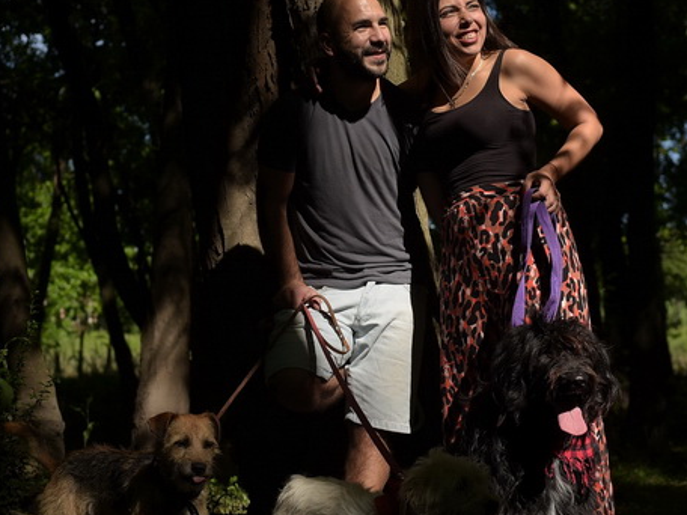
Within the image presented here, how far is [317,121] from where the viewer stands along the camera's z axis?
190 inches

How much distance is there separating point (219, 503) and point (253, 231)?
7.81 feet

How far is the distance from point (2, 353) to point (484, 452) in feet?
7.17

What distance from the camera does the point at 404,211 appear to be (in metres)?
5.15

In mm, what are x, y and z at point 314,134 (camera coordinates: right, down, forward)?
(-123, -515, 4808)

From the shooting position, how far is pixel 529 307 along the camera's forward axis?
458 cm

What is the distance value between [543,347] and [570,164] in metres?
0.82

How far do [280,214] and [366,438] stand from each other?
103 cm

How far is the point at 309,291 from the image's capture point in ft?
15.3

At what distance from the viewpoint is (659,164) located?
20703 mm

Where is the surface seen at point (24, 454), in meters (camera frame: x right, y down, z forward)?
(-1.45, 0.89, 5.23)

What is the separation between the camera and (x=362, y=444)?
16.2 feet

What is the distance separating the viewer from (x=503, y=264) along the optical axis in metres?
4.64

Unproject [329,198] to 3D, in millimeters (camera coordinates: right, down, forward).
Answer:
(-60, -250, 4810)

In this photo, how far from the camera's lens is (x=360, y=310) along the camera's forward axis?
4.74 meters

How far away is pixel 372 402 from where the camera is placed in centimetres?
481
